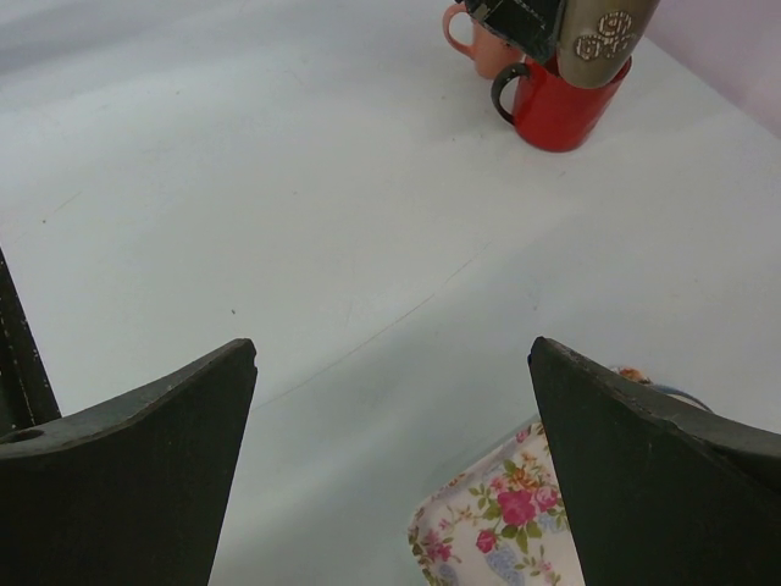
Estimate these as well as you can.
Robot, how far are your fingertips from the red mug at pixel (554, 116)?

361 mm

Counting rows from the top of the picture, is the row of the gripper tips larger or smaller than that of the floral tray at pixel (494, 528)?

smaller

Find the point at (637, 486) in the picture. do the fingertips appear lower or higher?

higher

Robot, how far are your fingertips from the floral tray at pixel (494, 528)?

224 mm

